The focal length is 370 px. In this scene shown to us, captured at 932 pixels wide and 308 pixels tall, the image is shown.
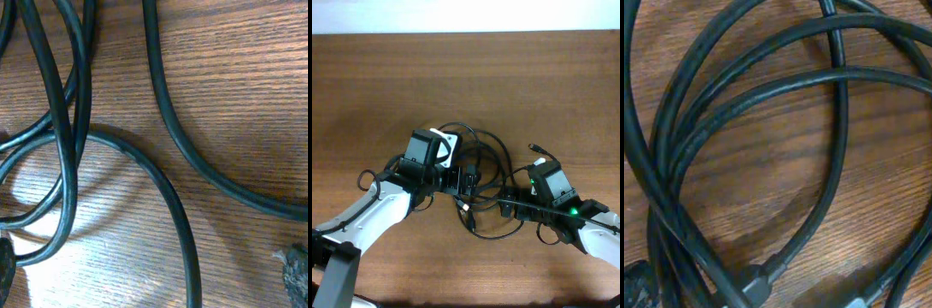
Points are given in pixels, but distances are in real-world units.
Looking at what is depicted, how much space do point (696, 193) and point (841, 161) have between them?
0.056m

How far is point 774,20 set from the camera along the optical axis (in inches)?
5.82

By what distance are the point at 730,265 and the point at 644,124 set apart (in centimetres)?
5.8

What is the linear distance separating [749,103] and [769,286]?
0.064m

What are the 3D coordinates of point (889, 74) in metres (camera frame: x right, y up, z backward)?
(0.046, 0.033, -0.143)

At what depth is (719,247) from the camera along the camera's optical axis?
0.136 m

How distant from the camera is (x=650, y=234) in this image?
12.7 centimetres

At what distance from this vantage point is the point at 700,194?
0.446ft

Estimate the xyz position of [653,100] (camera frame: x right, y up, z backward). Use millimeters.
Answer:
(-42, 19, -135)

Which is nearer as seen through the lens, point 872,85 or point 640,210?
point 640,210

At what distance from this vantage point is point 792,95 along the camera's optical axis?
0.482 feet

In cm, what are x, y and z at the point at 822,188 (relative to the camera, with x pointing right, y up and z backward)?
(1.8, -1.4, -14.7)

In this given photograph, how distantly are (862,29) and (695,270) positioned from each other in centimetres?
11.7

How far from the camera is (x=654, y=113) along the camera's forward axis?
0.135 metres

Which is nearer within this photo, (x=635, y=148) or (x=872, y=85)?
(x=635, y=148)

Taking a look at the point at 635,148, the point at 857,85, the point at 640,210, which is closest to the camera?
the point at 635,148

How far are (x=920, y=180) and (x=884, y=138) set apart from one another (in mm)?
26

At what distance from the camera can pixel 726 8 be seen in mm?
139

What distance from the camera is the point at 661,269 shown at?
0.125 meters

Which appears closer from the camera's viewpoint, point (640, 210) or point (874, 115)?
point (640, 210)

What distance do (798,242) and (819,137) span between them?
0.140 ft

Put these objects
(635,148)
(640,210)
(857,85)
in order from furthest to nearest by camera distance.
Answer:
(857,85)
(640,210)
(635,148)

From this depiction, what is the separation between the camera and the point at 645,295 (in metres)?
0.095
